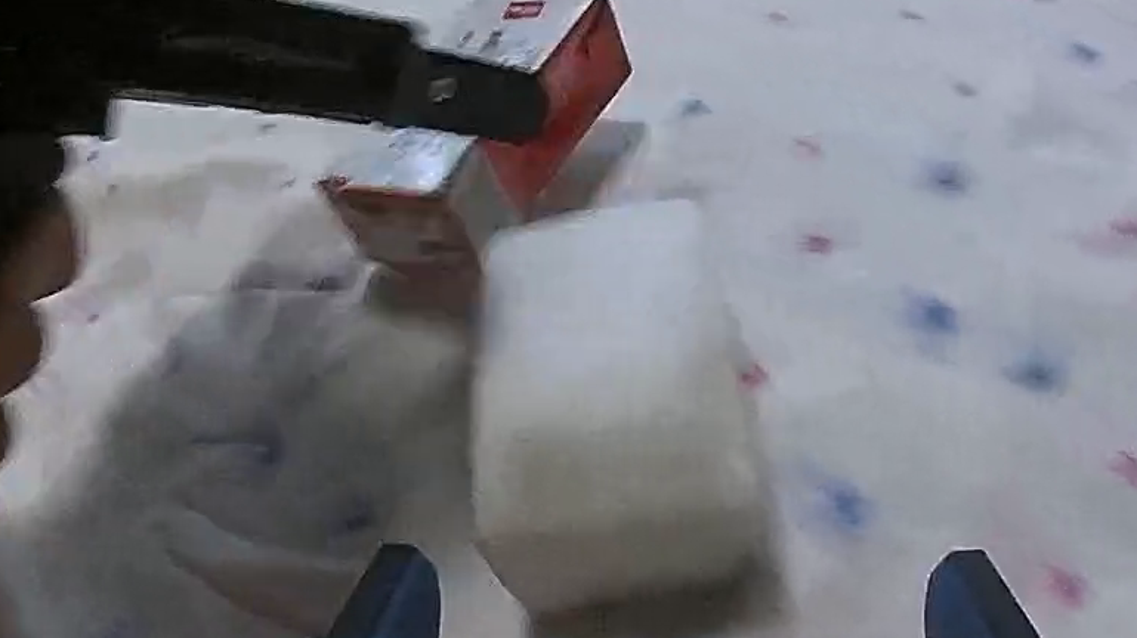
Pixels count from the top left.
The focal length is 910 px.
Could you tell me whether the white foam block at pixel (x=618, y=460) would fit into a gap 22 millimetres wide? No.
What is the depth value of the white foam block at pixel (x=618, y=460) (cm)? Roughly 15.2 centimetres.
